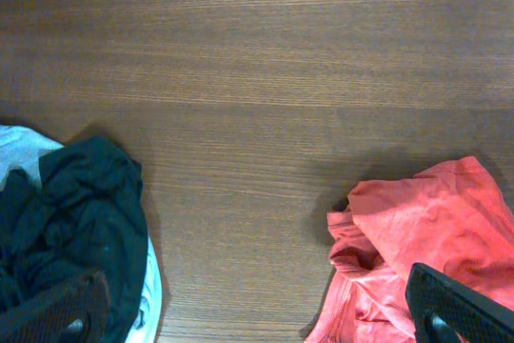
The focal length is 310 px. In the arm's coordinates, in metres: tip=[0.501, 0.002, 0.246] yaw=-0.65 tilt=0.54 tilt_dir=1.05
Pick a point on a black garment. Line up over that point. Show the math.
Black garment: at (33, 236)
Going straight down, the gripper lands at: (276, 220)
Offset right in the picture ≈ -0.253 m
Offset up in the picture ≈ -0.018 m
Picture right, in the arm's axes = (cos(yaw), sin(yaw)) = (cos(-0.65), sin(-0.65)) = (0.796, -0.605)
Picture up, in the arm's axes = (-sin(yaw), cos(yaw)) = (0.605, 0.796)
Move = offset right × picture right + offset up × picture up = -0.253 × (0.796, -0.605) + (-0.018) × (0.605, 0.796) = (-0.212, 0.139) m
Target = tip + move = (0.501, 0.002) + (-0.212, 0.139) = (0.289, 0.141) m
Distance to move = √((-0.212)² + 0.139²) = 0.254 m
Lined up before moving (within 0.02 m)? 0.254 ≥ 0.02, so no
